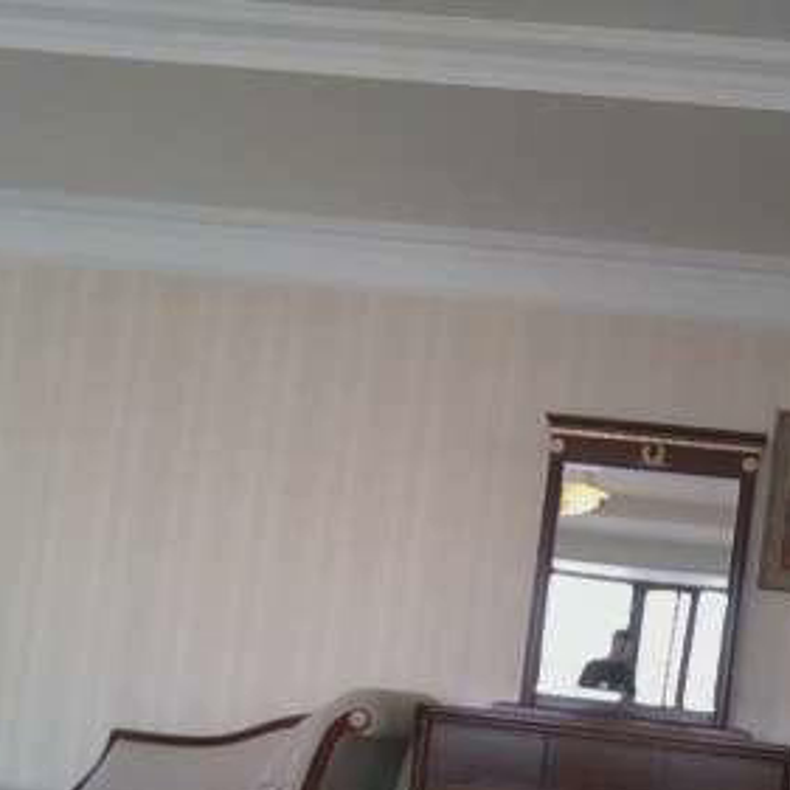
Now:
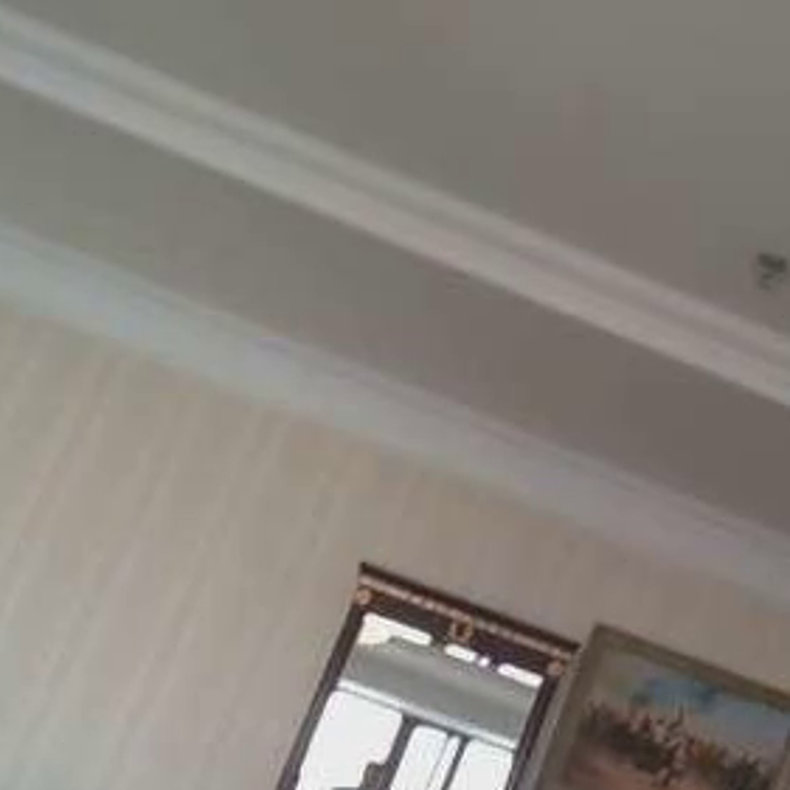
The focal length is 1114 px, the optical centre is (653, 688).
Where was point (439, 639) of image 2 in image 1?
[636, 468]
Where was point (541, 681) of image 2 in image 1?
[739, 482]
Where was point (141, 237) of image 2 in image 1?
[280, 172]
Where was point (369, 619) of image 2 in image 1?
[569, 468]
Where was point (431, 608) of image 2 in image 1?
[621, 439]
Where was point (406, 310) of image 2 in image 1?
[522, 157]
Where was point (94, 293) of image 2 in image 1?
[256, 242]
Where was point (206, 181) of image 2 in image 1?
[317, 91]
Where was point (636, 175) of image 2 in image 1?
out of view
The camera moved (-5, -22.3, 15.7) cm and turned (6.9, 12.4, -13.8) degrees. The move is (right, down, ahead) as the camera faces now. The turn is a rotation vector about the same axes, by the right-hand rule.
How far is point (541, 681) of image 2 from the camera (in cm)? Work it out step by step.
In image 1: (739, 482)
Lens distortion: small
Corrected for the turn = (739, 482) rotated by (-6.9, -12.4, 13.8) degrees = (530, 614)
Parallax in y = 614 - 681 = -67 px
Pixels from centre = 614 - 688 = -74 px
Depth = (focal length · move down - pixels from centre · move ahead) / parallax = (1114 · (-22.3) - (-74) · 15.7) / (-67) = (-24842.2 - (-1161.8)) / (-67) = -23680.4 / (-67) = 353.4 cm
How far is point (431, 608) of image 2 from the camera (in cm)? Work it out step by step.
In image 1: (621, 439)
Lens distortion: small
Corrected for the turn = (621, 439) rotated by (-6.9, -12.4, 13.8) degrees = (425, 542)
Parallax in y = 542 - 608 = -66 px
Pixels from centre = 542 - 688 = -146 px
Depth = (focal length · move down - pixels from centre · move ahead) / parallax = (1114 · (-22.3) - (-146) · 15.7) / (-66) = (-24842.2 - (-2292.2)) / (-66) = -22550 / (-66) = 341.7 cm
